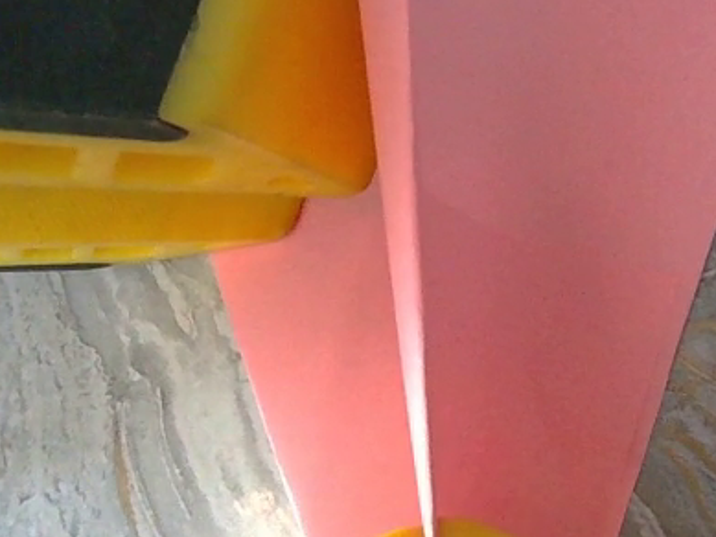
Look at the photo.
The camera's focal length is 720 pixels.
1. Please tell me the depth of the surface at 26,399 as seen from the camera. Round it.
15 cm
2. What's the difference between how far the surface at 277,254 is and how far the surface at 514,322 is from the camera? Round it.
3 cm
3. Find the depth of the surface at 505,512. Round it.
9 cm
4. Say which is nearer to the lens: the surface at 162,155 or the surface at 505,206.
the surface at 162,155
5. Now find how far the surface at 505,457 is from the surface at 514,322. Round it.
2 cm
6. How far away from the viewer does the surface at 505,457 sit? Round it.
9 cm
